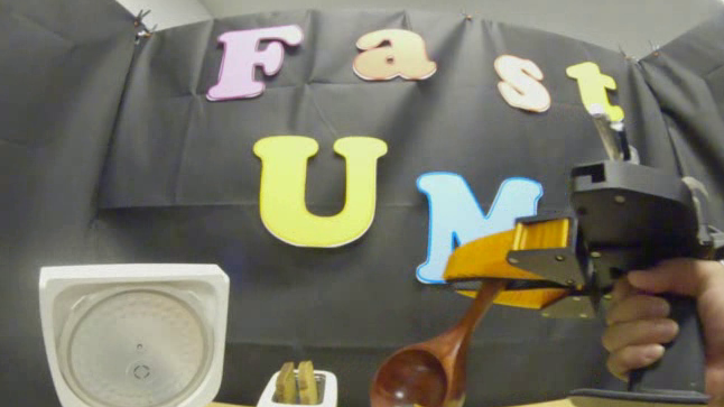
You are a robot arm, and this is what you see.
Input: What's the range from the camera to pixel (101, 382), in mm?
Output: Depth: 309 millimeters.
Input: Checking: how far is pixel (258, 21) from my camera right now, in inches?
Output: Estimated at 43.3 inches.
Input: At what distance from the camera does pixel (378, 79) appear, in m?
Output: 1.032 meters, roughly.
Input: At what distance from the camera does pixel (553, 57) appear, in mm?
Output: Roughly 1048 millimeters.
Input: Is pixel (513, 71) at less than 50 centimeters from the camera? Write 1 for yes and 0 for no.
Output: 0
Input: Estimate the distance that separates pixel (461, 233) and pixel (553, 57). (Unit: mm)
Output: I get 831 millimeters.
